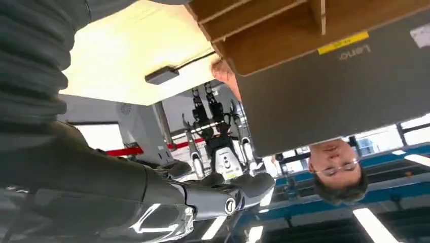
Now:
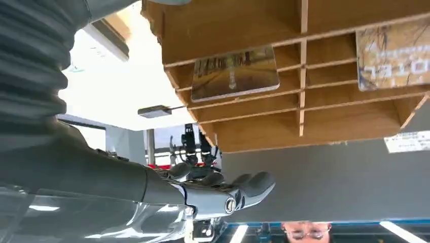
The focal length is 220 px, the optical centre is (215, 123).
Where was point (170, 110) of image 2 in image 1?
[177, 70]
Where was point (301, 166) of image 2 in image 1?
[325, 85]
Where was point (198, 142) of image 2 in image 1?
[209, 117]
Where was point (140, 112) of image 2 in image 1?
[147, 78]
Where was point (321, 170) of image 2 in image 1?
[347, 84]
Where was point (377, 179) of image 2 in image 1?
[411, 78]
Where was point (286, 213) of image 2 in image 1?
[318, 135]
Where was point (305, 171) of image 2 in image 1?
[330, 89]
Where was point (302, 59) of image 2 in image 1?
out of view
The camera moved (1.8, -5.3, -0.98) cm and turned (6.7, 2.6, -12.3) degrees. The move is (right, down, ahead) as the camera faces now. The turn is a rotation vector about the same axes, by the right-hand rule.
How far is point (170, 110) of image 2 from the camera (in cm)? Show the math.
In image 1: (177, 70)
Lens distortion: small
Corrected for the turn = (177, 70) rotated by (-6.7, -2.6, 12.3) degrees = (177, 88)
Parallax in y = 88 − 110 = -22 px
Pixels from centre = 88 − 123 = -35 px
Depth = (focal length × move down − pixels from centre × move ahead) ÷ parallax = (220 × (-5.3) − (-35) × (-0.98)) ÷ (-22) = (-1166 − 34.3) ÷ (-22) = -1200.3 ÷ (-22) = 54.6 cm
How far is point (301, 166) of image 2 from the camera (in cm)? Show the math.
In image 1: (325, 85)
Lens distortion: small
Corrected for the turn = (325, 85) rotated by (-6.7, -2.6, 12.3) degrees = (315, 134)
Parallax in y = 134 − 166 = -32 px
Pixels from centre = 134 − 123 = 11 px
Depth = (focal length × move down − pixels from centre × move ahead) ÷ parallax = (220 × (-5.3) − 11 × (-0.98)) ÷ (-32) = (-1166 − (-10.78)) ÷ (-32) = -1155.22 ÷ (-32) = 36.1 cm
